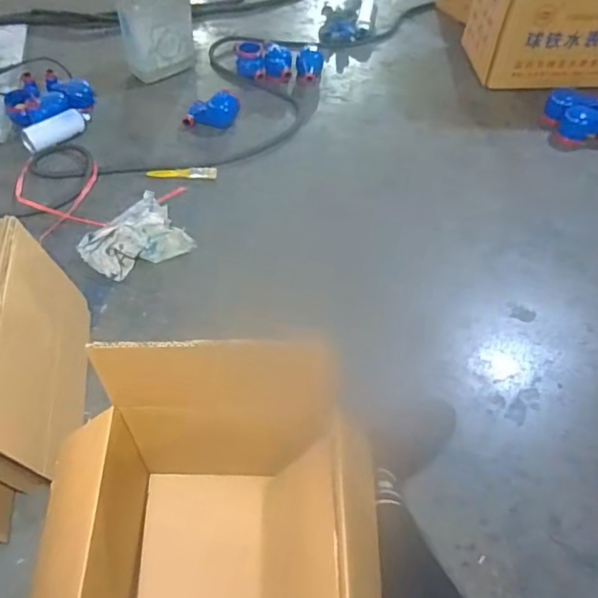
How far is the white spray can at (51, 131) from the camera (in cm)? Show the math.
Endpoints: (23, 144), (89, 116)
Real size ≈ 18.5 cm
Size in pixels = √((89 − 23)² + (144 − 116)²) = 72 px
Focal length ≈ 540 px
Depth = focal length × real size ÷ size in pixels = 540 × 18.5 ÷ 72 = 138.8 cm
